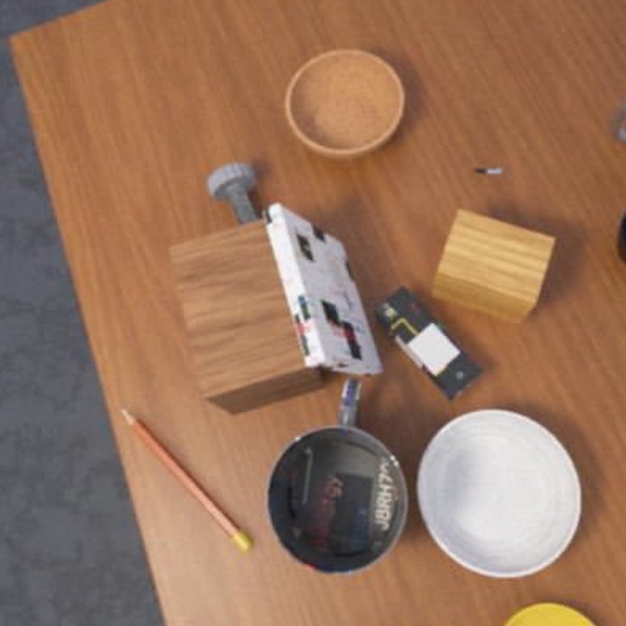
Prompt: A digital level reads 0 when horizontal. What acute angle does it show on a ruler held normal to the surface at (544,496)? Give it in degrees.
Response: 46 degrees

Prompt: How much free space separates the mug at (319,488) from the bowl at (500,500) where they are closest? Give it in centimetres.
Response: 1.0 centimetres

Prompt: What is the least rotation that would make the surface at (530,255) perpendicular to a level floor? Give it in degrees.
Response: 90 degrees

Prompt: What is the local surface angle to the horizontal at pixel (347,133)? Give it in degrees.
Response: 0 degrees

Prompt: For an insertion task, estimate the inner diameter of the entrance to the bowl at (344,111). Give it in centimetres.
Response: 8.7 centimetres

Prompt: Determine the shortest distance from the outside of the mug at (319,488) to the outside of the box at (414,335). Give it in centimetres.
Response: 4.8 centimetres

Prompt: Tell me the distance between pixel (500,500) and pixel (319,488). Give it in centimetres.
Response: 12.5 centimetres

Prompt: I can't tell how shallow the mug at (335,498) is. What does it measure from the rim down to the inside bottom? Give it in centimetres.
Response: 9.3 centimetres

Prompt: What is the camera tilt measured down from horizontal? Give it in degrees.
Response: 75 degrees

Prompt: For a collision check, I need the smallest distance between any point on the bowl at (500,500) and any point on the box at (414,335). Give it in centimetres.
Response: 1.6 centimetres

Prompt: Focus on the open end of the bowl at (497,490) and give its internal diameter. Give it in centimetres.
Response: 9.9 centimetres

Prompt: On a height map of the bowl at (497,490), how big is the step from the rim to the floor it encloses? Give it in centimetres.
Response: 3.5 centimetres

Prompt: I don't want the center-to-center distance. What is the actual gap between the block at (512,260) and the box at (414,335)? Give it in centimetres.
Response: 1.6 centimetres

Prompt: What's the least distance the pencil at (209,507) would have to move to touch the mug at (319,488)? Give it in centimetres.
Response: 3.2 centimetres

